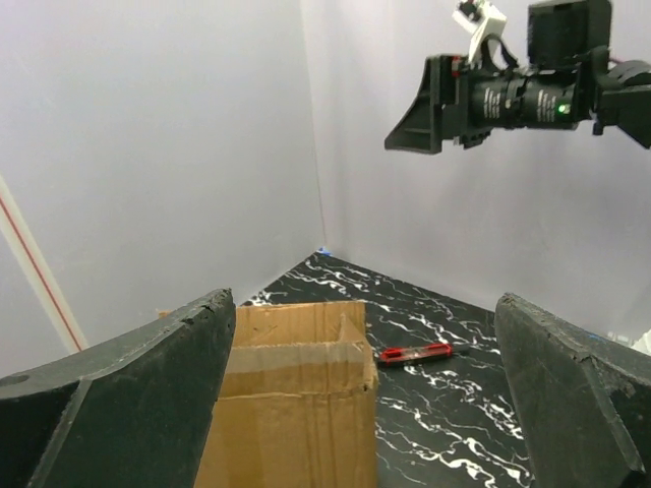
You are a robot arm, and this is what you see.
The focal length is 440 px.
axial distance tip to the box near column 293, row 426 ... 9 cm
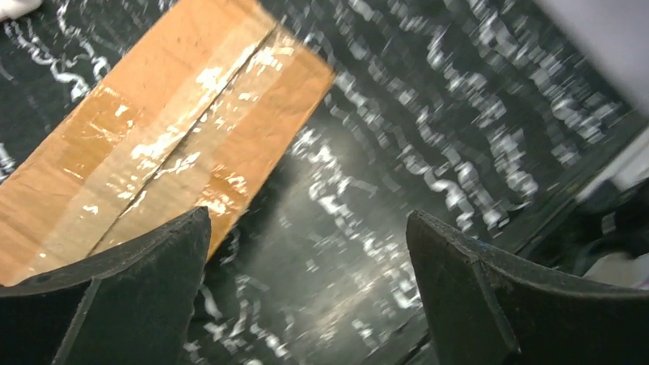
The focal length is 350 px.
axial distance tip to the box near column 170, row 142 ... 9 cm
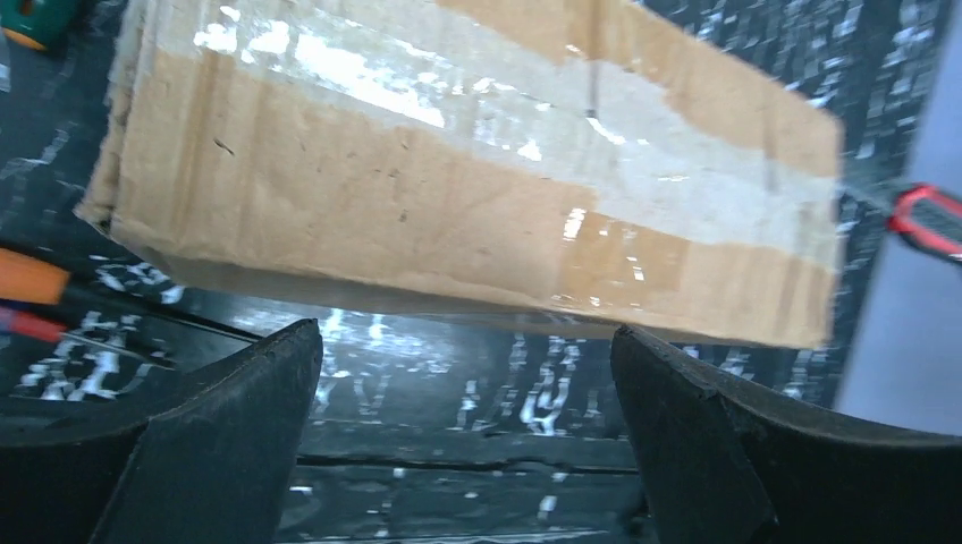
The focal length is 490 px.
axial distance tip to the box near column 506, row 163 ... 5 cm
